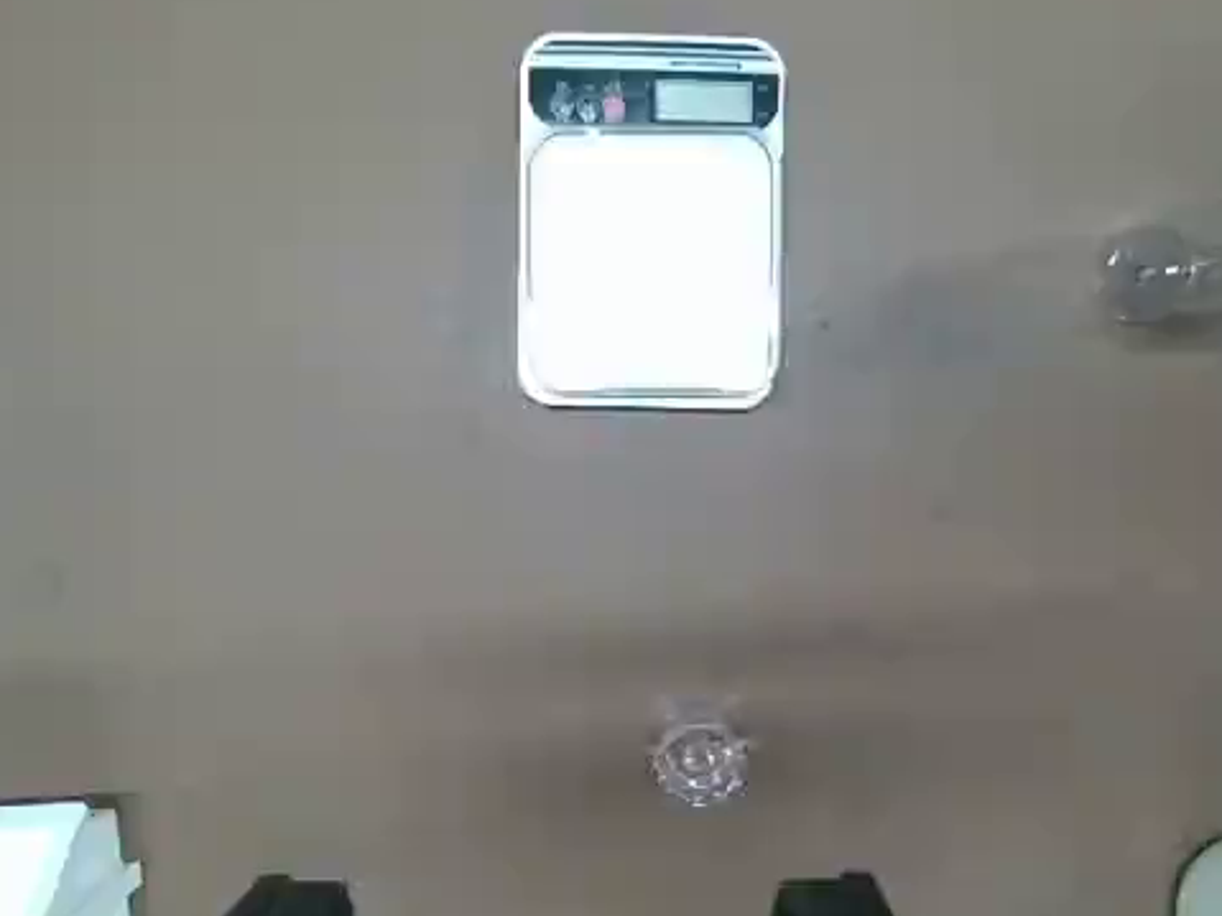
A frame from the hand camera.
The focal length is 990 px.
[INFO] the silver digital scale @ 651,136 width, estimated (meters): 0.145
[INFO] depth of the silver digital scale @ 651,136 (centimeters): 54.2
